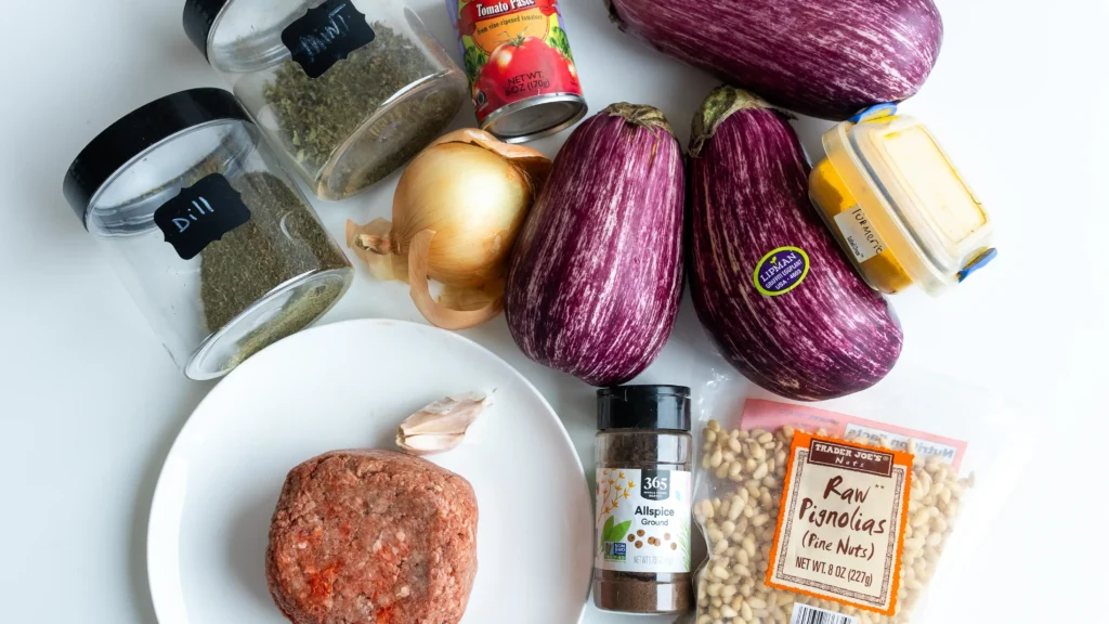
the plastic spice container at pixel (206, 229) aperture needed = 89 millimeters
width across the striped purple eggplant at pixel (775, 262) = 68 millimeters
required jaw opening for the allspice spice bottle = 43 millimeters
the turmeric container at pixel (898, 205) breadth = 59 millimeters
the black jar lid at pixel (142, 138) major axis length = 83 millimeters
